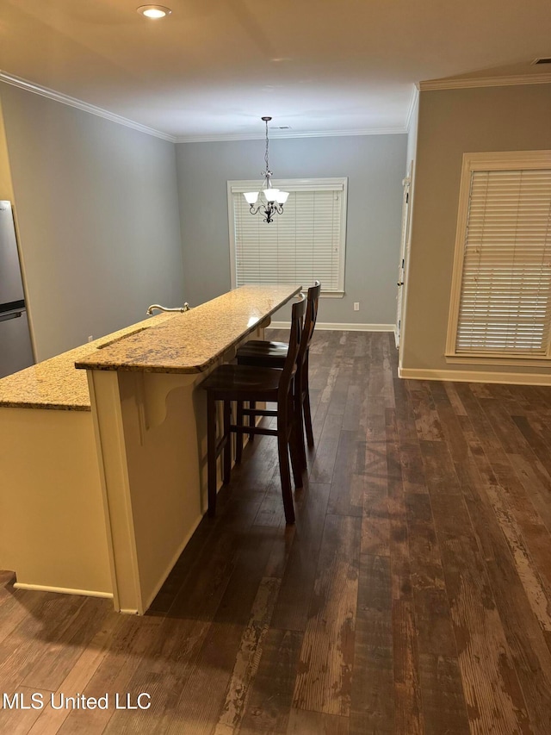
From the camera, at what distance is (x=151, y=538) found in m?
1.96

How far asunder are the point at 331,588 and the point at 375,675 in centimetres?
43

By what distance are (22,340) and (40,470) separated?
2.57 m

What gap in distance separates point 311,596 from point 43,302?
3.51m

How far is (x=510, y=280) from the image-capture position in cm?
443

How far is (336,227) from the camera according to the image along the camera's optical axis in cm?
671

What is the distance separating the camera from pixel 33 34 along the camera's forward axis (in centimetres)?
301

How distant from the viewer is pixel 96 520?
1894 millimetres

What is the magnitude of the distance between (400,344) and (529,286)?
1.27 m

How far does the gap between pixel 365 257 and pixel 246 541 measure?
5.11 metres

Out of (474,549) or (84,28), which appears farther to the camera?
(84,28)

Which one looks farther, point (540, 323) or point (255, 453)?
point (540, 323)

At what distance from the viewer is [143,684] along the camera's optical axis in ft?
5.32

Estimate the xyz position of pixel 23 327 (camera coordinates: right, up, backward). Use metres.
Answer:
(-2.07, 0.33, -4.06)

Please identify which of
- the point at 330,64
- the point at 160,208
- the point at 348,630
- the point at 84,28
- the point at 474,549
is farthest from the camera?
the point at 160,208

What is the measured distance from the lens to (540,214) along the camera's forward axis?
425cm

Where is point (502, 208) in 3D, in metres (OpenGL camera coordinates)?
(1.97, 1.38, -4.29)

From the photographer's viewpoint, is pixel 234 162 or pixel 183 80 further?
pixel 234 162

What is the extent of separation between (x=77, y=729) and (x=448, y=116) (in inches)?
183

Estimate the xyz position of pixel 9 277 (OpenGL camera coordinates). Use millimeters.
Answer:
(-2064, 700, -3820)

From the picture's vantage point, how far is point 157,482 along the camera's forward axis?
200 cm

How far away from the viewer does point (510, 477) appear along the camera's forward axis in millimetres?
2928

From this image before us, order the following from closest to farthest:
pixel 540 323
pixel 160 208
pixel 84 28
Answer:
1. pixel 84 28
2. pixel 540 323
3. pixel 160 208
